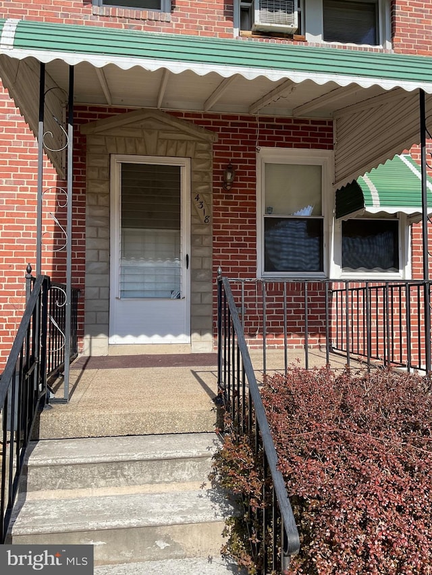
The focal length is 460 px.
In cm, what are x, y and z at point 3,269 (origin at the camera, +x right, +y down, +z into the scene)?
(-256, -22, 552)

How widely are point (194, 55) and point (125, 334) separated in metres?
3.41

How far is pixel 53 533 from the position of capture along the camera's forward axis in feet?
8.25

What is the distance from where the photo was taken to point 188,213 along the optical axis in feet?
19.2

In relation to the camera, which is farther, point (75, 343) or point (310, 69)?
point (75, 343)

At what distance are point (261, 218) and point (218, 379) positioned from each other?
295 centimetres

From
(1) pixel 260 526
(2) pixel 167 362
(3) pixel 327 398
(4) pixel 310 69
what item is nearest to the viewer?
(1) pixel 260 526

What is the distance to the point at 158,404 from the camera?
3359 millimetres

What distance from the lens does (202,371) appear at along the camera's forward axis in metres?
4.64

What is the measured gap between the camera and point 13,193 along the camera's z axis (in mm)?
5551

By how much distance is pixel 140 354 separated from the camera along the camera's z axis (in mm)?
5699

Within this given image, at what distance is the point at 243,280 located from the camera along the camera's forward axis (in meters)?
3.76

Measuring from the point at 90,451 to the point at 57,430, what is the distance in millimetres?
344

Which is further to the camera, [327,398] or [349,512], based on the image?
[327,398]

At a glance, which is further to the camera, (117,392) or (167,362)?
(167,362)

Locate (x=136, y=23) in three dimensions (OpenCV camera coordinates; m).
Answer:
(-1.02, -3.40, 5.89)

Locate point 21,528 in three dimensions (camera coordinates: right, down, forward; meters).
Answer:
(-1.07, 1.32, 2.51)

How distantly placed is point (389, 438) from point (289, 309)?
3.54 meters

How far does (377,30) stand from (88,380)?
617 centimetres

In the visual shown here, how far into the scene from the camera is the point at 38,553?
94.4 inches

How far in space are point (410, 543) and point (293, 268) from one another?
4302mm

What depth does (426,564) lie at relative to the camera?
210 centimetres

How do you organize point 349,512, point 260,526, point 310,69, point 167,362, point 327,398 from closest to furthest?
point 349,512 → point 260,526 → point 327,398 → point 310,69 → point 167,362
